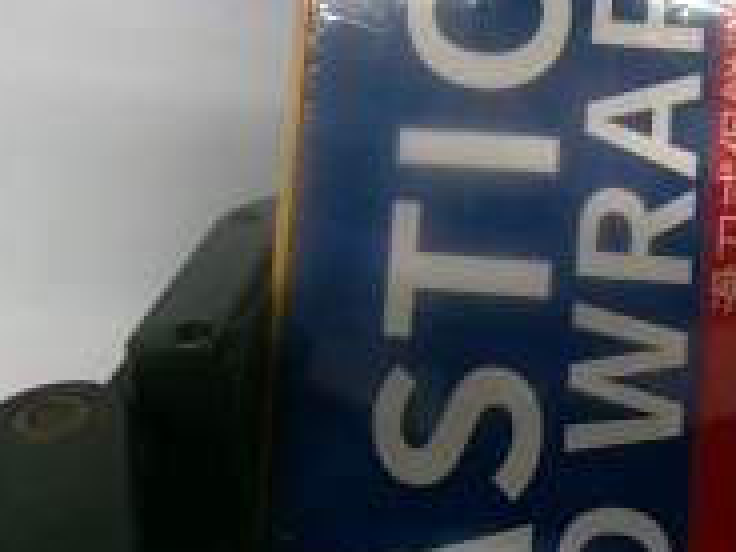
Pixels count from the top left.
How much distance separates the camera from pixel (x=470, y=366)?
~7.8 cm

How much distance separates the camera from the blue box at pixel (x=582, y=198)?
~7.7 cm

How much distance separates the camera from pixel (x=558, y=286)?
~7.7 cm

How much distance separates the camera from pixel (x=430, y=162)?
~7.9 cm

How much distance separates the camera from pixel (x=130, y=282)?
~13.9 cm

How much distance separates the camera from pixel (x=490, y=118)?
~7.8 cm

